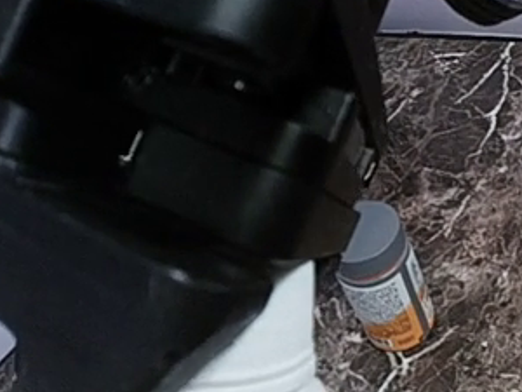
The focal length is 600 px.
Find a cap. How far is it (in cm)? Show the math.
Location: (378, 244)
Endpoints: (366, 282), (387, 204)
Apparent span = √((387 − 366)² + (282 − 204)²) = 81 px
True span ≈ 5.0 cm
Distance = focal length × true span ÷ apparent span = 600 × 5.0 ÷ 81 = 37.0 cm
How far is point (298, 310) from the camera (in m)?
0.07
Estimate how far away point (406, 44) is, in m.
0.70
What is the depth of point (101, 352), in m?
0.05
